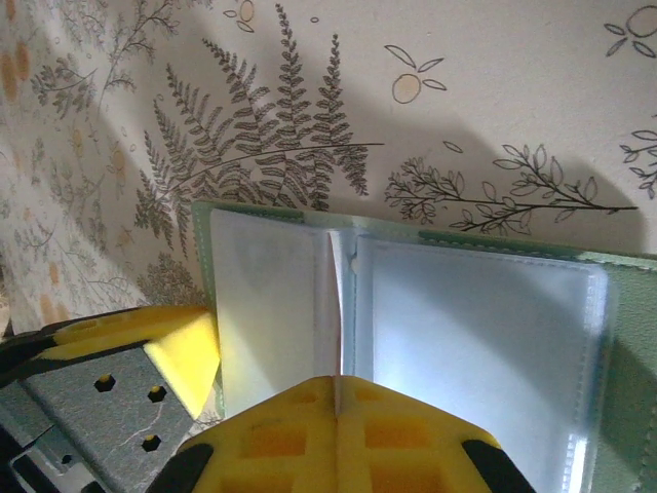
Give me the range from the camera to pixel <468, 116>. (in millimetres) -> 101mm.
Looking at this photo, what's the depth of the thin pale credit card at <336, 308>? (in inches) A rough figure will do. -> 5in.
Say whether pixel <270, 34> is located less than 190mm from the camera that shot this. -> Yes.
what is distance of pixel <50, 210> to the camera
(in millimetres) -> 310mm.
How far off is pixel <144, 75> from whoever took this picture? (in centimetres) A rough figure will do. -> 19cm.
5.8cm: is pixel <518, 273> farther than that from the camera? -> Yes.
